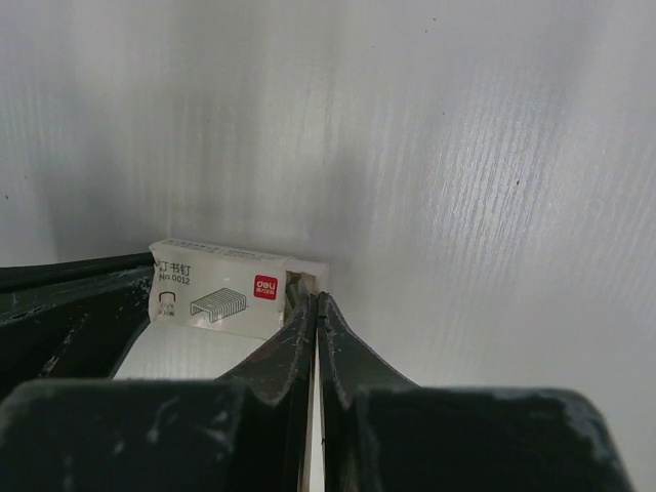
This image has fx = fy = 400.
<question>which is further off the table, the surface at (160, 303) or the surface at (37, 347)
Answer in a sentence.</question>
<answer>The surface at (37, 347) is higher.</answer>
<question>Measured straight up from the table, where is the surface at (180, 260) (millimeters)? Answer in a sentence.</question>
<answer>It's 16 mm up.</answer>
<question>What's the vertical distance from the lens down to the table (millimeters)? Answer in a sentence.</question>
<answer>The camera is at 146 mm.</answer>
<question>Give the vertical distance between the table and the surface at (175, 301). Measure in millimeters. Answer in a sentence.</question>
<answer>Its height is 18 mm.</answer>
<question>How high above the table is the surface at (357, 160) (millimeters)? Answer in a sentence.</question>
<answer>It's 0 mm up.</answer>
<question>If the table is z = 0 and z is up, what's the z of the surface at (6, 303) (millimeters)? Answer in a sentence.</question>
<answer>It's 57 mm up.</answer>
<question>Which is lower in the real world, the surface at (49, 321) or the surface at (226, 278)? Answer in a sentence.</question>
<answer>The surface at (226, 278) is lower.</answer>
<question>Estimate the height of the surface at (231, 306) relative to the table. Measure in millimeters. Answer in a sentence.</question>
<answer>It's 18 mm up.</answer>
